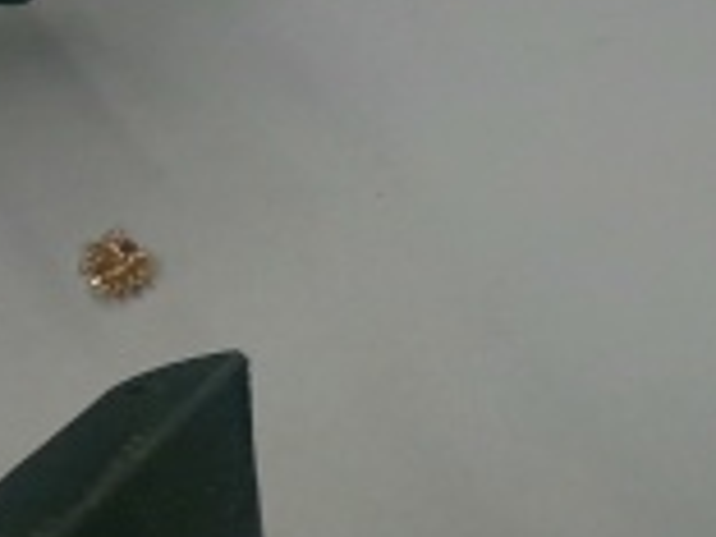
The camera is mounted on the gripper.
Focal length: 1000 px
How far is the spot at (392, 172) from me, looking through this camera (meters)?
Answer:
approximately 0.260 m
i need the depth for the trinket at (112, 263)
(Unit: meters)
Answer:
approximately 0.251 m
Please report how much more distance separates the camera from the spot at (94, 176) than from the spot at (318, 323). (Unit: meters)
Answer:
approximately 0.043 m
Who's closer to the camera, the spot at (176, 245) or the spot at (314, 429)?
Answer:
the spot at (314, 429)
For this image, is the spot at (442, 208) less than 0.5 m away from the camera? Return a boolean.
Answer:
true
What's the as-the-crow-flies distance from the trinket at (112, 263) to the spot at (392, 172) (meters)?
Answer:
approximately 0.070 m
